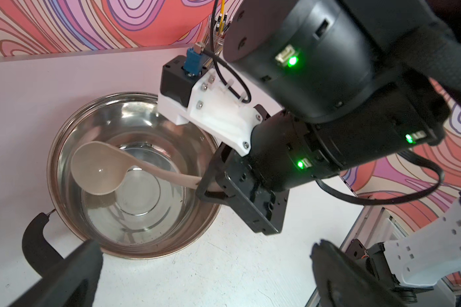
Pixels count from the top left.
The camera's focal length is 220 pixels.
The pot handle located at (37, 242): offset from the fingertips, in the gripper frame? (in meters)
Go 0.179 meters to the left, 0.118 meters down and 0.095 meters forward.
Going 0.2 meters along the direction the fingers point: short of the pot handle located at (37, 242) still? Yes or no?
no
